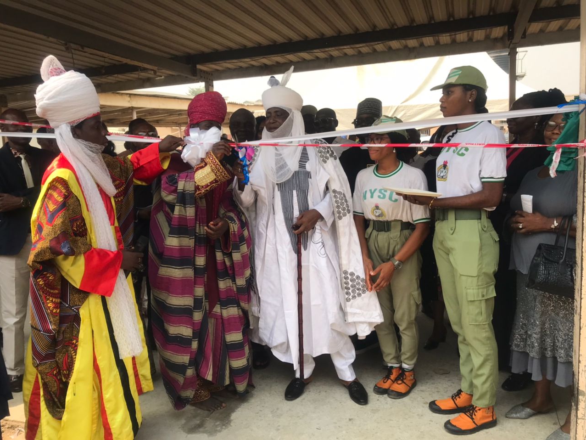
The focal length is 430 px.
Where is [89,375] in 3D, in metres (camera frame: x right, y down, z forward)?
(-1.08, 0.83, 2.26)

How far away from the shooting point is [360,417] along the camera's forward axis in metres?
2.85

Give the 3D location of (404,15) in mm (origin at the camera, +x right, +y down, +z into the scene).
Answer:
(1246, -2270, 4739)

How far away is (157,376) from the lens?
357 cm

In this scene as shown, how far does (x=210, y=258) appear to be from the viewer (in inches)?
115

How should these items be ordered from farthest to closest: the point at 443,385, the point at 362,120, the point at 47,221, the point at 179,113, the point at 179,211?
the point at 179,113, the point at 362,120, the point at 443,385, the point at 179,211, the point at 47,221

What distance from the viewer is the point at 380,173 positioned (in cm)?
307

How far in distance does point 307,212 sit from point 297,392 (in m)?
1.33

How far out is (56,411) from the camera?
2269mm

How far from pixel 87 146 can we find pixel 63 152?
123 millimetres

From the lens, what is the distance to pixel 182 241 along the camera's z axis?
2716 mm

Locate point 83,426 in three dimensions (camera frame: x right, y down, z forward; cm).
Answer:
(-110, 109, 224)

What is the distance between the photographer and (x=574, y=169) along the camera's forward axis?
2401 millimetres

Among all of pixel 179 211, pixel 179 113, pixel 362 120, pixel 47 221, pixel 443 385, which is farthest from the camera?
pixel 179 113

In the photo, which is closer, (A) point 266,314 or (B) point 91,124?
(B) point 91,124

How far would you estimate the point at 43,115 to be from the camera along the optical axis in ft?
7.23

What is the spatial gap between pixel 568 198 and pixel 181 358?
8.33ft

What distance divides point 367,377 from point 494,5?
408 centimetres

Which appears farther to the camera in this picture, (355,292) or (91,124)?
(355,292)

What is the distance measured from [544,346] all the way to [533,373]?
0.20 m

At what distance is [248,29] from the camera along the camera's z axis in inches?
200

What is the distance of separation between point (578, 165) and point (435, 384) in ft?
6.31

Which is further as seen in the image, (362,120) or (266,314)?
(362,120)
